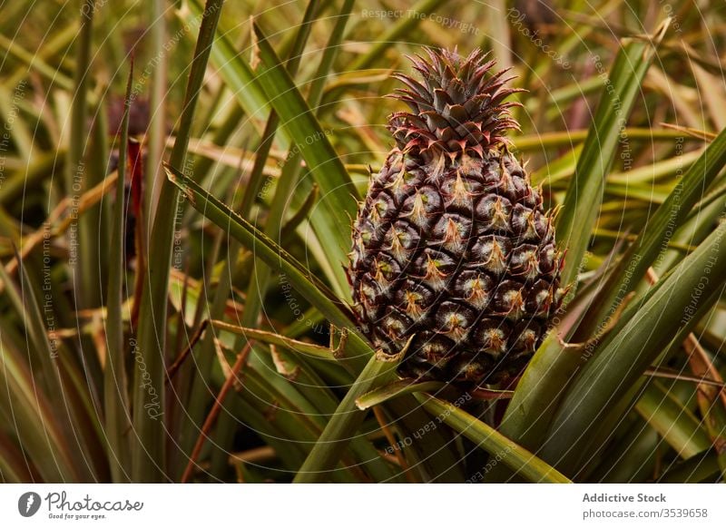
How far away from the viewer does the yellow-green grass blade @ (114,324) sit (centimetres)?
Answer:
70.1 cm
What's the length of the vector from the blade-shaped leaf @ (601,149) to the pineapple @ (454,231) (centimetres)?
Answer:
16.4 cm
depth of the spot at (377,196)
Give it in centimetres.
Answer:
67.1 cm
What depth would a depth sensor at the camera report for the spiky pineapple crown (centimetres)?
Answer:
65.8 cm
depth of the pineapple @ (454,231)
Give it in centimetres.
Answer:
64.6 cm
